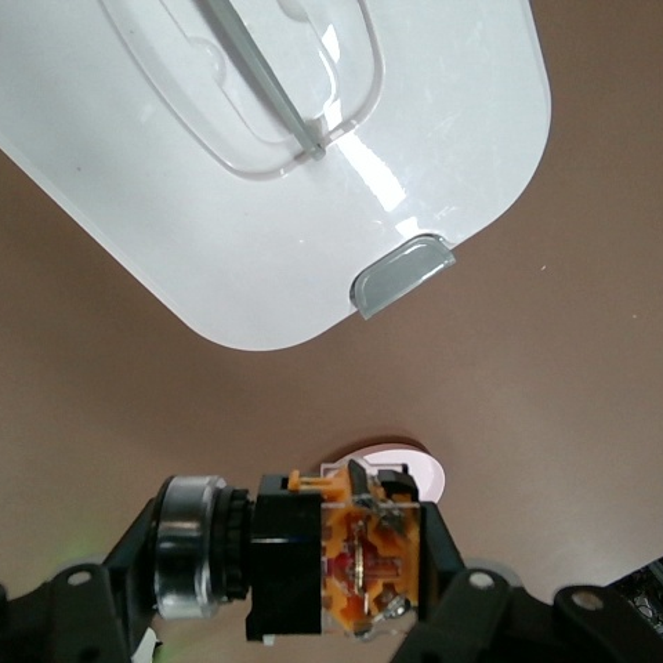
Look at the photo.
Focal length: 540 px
(1) How far back from the lens is the grey latch located at (406, 268)? No need to be exact. Answer in a sentence.
Solution: The image puts the grey latch located at (406, 268) at a depth of 12 in.
